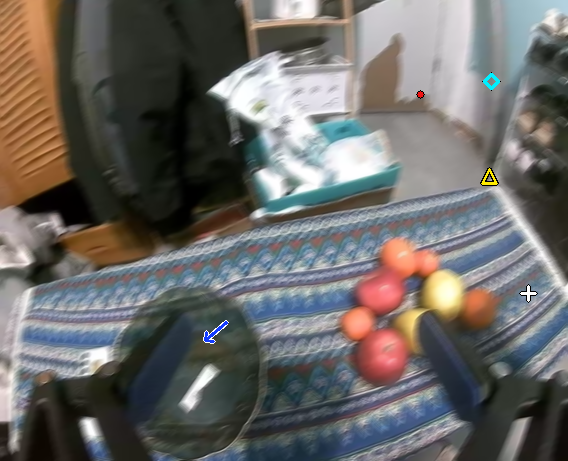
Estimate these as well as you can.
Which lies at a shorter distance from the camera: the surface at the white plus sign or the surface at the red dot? The surface at the white plus sign.
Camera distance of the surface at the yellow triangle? Approximately 1131 millimeters.
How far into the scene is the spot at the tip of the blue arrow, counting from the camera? Approximately 359 millimeters.
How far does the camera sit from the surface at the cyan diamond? Approximately 979 millimeters.
